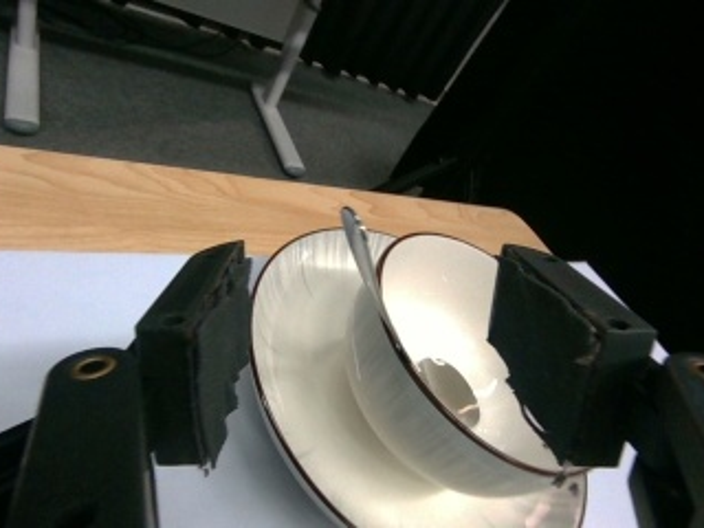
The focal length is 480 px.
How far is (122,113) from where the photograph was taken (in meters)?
1.349

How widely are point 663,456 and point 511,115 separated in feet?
4.529

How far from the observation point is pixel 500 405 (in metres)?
0.230

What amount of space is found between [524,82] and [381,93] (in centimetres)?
133.6

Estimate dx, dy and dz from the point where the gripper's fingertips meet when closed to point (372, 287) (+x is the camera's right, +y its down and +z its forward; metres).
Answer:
(0.004, 0.001, 0.066)

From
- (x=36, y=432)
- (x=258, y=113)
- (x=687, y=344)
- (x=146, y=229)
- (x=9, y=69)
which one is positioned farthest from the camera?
(x=258, y=113)

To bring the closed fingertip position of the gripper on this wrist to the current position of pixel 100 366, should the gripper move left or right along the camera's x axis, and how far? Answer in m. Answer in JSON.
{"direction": "left", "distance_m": 0.039}

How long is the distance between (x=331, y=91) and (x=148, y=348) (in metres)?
2.266

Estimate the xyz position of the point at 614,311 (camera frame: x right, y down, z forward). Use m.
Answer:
(0.043, 0.008, 0.080)

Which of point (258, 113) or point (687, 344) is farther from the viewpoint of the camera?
point (258, 113)

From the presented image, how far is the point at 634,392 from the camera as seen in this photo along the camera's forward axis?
78mm

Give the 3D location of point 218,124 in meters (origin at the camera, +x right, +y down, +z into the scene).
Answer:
(-0.439, -0.460, 1.550)

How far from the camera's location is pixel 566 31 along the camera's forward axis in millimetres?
1186

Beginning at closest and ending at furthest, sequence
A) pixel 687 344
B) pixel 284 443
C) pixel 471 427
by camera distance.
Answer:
pixel 284 443 < pixel 471 427 < pixel 687 344

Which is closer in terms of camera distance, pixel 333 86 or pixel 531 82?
pixel 531 82

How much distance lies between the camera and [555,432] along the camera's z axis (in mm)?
89

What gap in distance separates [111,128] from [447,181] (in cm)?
98.9

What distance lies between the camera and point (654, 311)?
104.9 centimetres

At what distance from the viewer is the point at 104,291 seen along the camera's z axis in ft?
0.672

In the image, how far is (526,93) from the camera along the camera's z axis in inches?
50.34

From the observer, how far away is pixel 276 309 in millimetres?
218

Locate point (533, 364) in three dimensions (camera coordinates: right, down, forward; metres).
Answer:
(0.036, 0.020, 0.095)

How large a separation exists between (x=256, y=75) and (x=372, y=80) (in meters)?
0.716

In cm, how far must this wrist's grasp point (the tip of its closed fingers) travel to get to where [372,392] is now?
7.2

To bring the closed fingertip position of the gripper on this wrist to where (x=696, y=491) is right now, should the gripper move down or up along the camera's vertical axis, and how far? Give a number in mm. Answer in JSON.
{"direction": "down", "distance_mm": 19}

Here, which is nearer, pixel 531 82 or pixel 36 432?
pixel 36 432

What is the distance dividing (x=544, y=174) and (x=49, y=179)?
1.252 m
